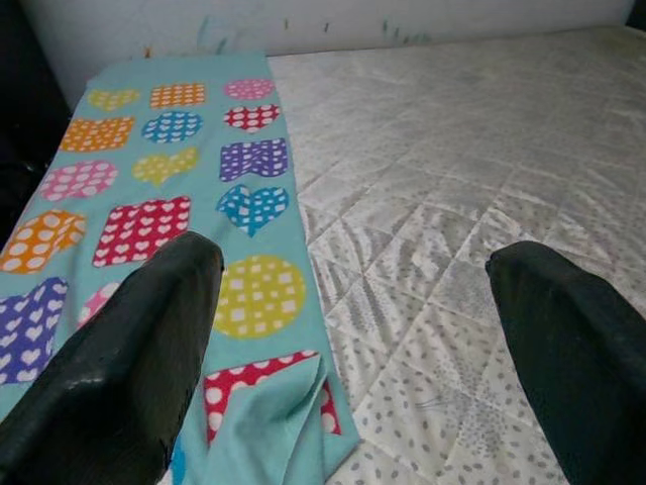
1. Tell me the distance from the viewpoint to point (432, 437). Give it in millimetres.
414 millimetres
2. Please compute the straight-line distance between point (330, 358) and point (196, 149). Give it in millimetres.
541 millimetres
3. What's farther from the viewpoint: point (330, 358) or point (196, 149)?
point (196, 149)
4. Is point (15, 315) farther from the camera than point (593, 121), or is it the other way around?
point (593, 121)
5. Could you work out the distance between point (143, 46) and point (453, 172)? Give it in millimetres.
967 millimetres
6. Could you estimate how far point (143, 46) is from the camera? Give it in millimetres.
1163 millimetres
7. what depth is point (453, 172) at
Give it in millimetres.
760 millimetres
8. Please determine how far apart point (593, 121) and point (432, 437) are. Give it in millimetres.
846 millimetres
